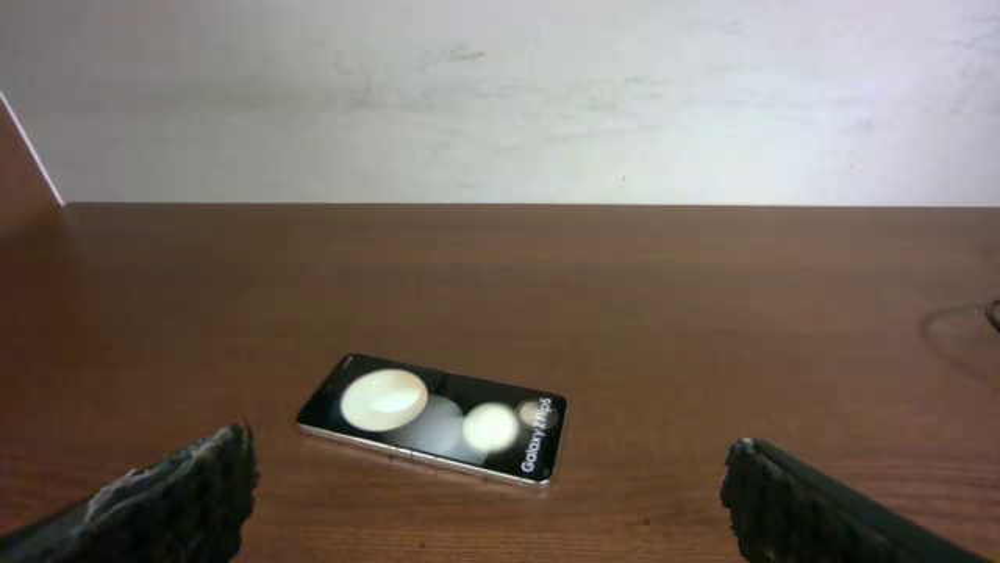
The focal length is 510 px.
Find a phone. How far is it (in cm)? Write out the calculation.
Pixel: (463, 423)
Endpoints: (318, 389), (557, 443)
Span in the image = √((557 − 318)² + (443 − 389)²) = 245 px
Physical span ≈ 16.3 cm
Distance from the camera = focal length × physical span ÷ span in the image = 510 × 16.3 ÷ 245 = 33.9 cm
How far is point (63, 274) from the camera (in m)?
0.48
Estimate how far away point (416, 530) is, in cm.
26.3
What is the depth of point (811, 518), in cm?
7.4
